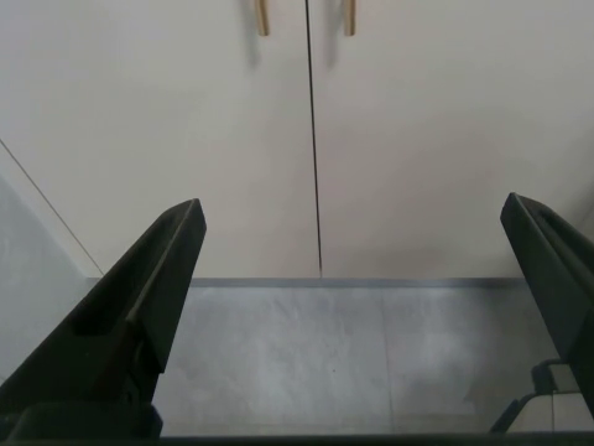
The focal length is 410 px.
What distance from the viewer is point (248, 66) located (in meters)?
0.408

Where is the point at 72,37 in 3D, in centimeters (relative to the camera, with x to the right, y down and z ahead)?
(-21.3, -17.6, 40.1)

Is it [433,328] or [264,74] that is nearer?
[264,74]

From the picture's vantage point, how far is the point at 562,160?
470 mm

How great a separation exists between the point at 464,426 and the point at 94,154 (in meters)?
0.663

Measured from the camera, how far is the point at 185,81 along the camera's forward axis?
425 millimetres

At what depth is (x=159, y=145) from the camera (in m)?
0.490

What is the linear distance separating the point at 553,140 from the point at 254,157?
13.87 inches

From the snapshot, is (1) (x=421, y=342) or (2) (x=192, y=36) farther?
(1) (x=421, y=342)

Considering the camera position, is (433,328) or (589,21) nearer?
(589,21)

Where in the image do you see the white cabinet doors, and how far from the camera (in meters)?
[427, 136], 0.456 meters

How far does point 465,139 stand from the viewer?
17.93 inches

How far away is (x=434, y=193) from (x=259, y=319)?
405 millimetres

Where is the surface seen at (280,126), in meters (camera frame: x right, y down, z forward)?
(-0.018, -0.108, 0.460)

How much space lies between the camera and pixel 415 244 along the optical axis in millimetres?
605

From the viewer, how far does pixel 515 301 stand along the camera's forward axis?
0.743m

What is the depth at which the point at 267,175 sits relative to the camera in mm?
515

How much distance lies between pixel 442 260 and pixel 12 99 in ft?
1.956
